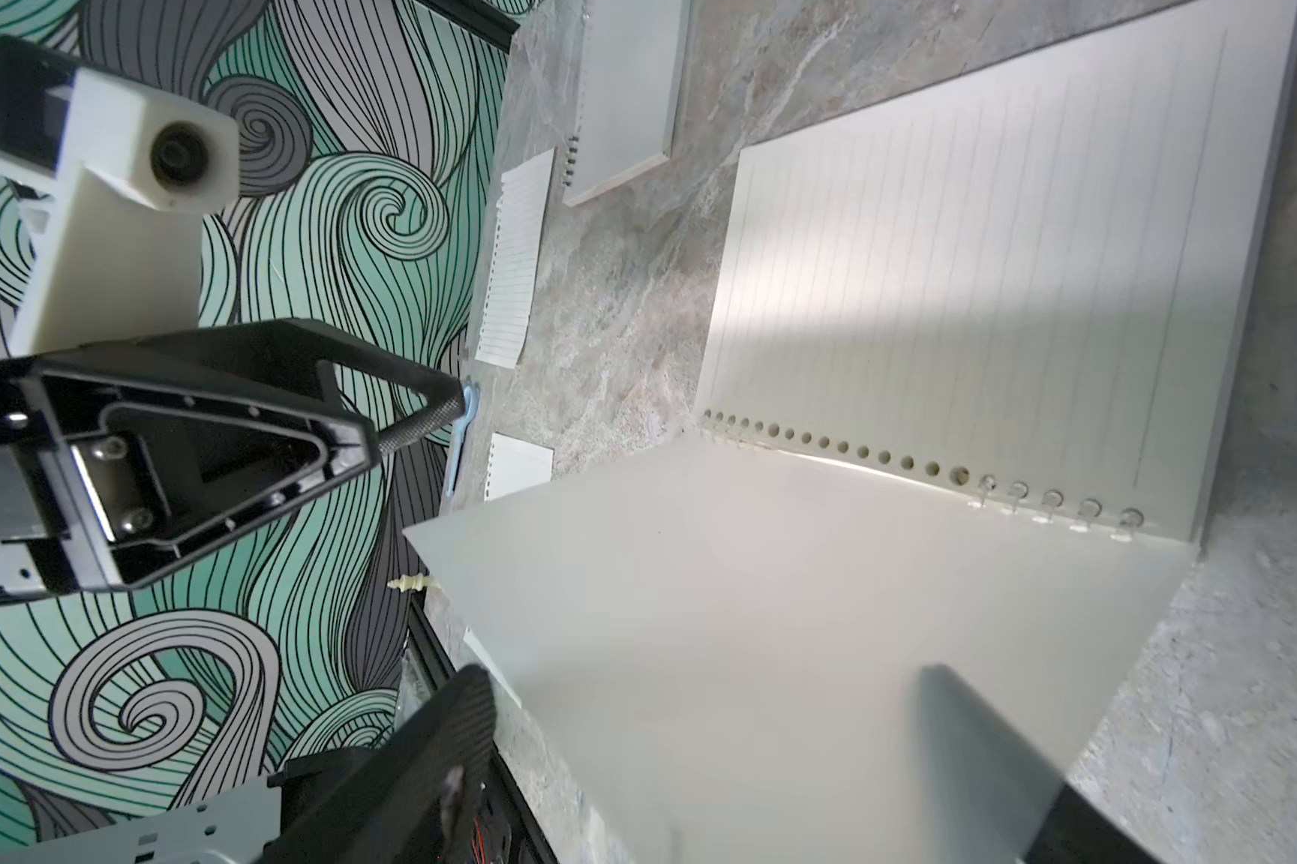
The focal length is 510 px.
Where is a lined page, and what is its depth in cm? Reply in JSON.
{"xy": [979, 309], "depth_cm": 18.7}
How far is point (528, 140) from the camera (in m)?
0.549
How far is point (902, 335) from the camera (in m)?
0.207
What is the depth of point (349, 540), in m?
0.647
